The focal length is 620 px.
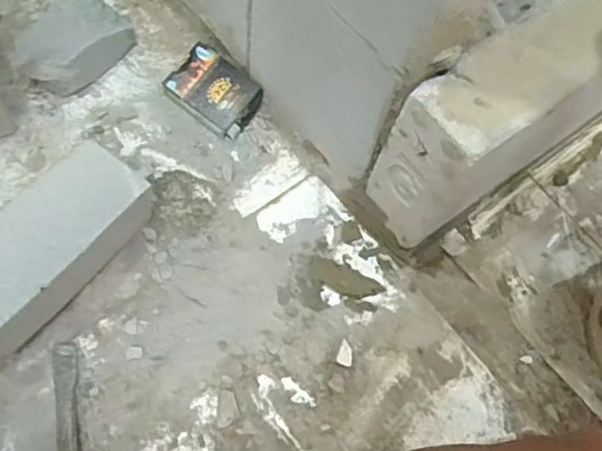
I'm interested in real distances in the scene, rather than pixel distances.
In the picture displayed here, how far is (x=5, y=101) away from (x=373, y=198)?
15.79 inches

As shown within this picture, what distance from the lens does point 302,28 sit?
0.54 meters

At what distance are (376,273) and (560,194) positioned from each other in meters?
0.22

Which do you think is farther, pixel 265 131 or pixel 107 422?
pixel 265 131

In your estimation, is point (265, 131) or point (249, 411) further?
point (265, 131)

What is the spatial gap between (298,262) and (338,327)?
74mm

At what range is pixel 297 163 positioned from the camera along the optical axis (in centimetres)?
66.3

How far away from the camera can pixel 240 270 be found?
60.4cm

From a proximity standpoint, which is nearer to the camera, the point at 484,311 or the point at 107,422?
the point at 107,422

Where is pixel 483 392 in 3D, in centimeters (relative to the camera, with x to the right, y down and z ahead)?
(17.1, 15.7, 58.6)

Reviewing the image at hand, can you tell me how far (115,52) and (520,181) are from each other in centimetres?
45.4

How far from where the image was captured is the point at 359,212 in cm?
63.8

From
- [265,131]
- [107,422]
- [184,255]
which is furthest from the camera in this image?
[265,131]

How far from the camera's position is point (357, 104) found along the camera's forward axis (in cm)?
53.9

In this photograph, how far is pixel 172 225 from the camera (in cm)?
62.1

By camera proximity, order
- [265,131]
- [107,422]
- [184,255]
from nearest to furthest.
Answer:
[107,422] → [184,255] → [265,131]

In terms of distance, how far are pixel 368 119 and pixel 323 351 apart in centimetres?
21.5

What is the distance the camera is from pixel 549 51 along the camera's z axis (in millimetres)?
488

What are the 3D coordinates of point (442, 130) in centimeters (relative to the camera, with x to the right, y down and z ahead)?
(10.2, -6.9, 45.9)

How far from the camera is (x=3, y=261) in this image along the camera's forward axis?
0.50 m

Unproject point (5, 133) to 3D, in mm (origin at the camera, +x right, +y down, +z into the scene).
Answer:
(-308, -96, 638)

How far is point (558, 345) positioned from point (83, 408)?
45.1cm

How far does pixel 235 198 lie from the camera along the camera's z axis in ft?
2.10
